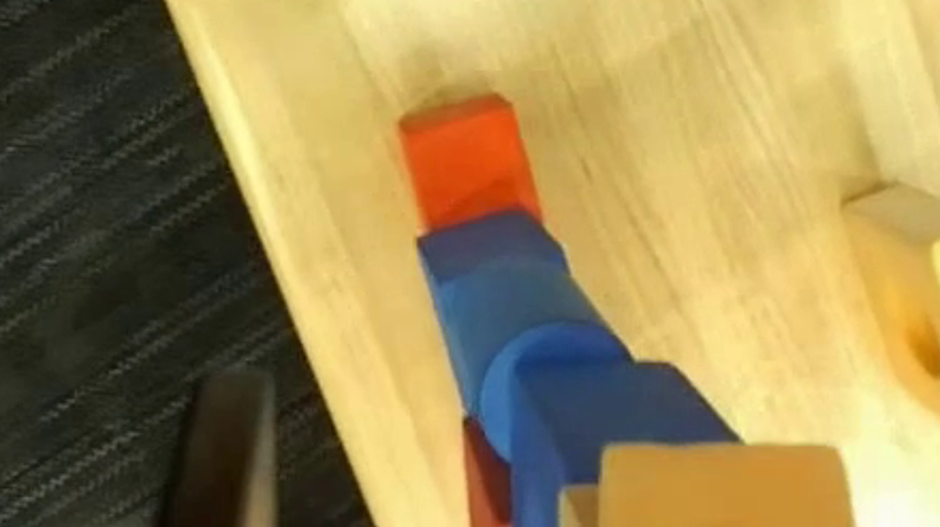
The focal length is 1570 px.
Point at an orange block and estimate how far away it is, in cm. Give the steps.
Location: (460, 144)
Endpoints: (411, 182), (525, 152)
Size in pixels = sqrt((525 - 411)^2 + (182 - 152)^2) = 118 px
Physical size: about 3.7 cm
Depth = focal length * physical size / size in pixels = 1570 * 3.7 / 118 = 49.2 cm
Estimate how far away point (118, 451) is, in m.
1.534
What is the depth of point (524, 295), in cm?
38.6
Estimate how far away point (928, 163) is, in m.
0.556
